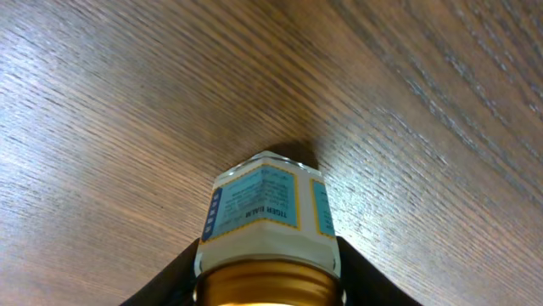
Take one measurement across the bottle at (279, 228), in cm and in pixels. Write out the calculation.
True span: about 3.8 cm
Edges: (204, 228), (333, 228)
Apparent span = 333 - 204 = 129 px
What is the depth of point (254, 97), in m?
0.085
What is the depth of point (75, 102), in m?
0.088
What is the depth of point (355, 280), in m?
0.068
